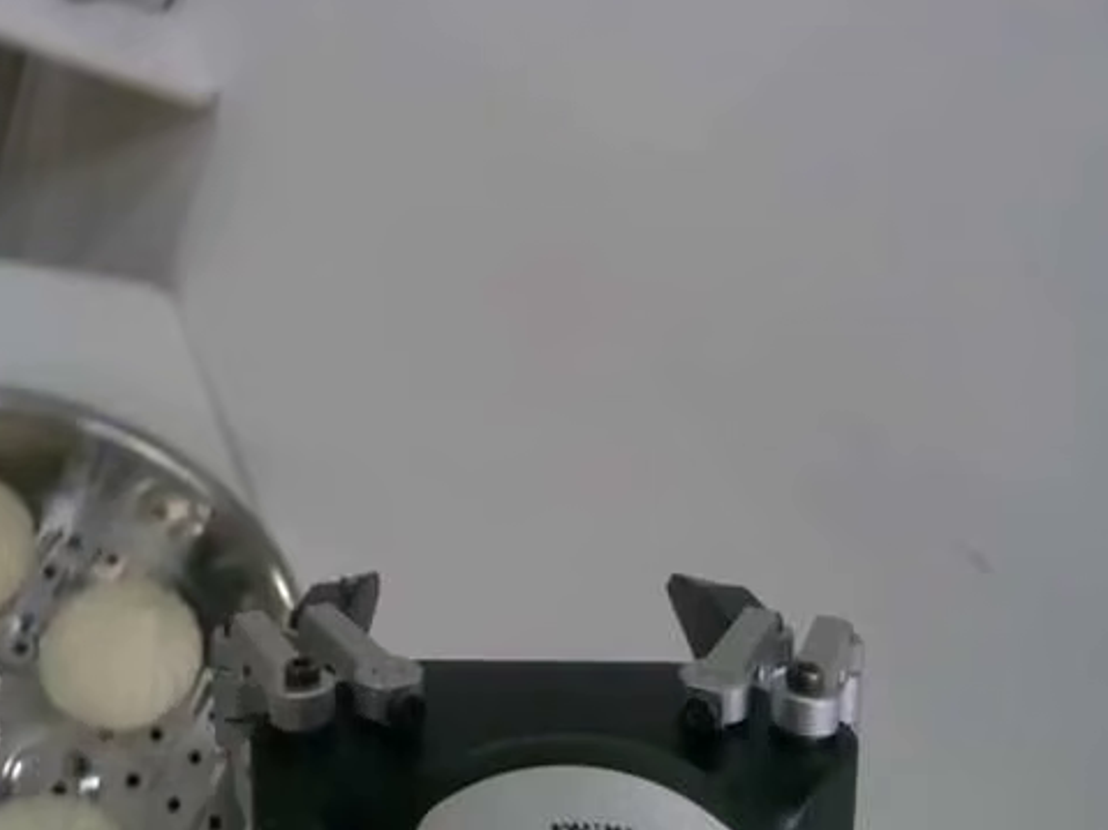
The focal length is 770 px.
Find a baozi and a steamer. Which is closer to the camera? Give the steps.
Baozi: pixel (121, 650), depth: about 36.7 cm
Steamer: pixel (158, 447), depth: about 41.5 cm
Comparison: 36.7 < 41.5
Closer: baozi
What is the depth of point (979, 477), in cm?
29.6
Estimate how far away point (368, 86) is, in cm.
60.1
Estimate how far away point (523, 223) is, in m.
0.472
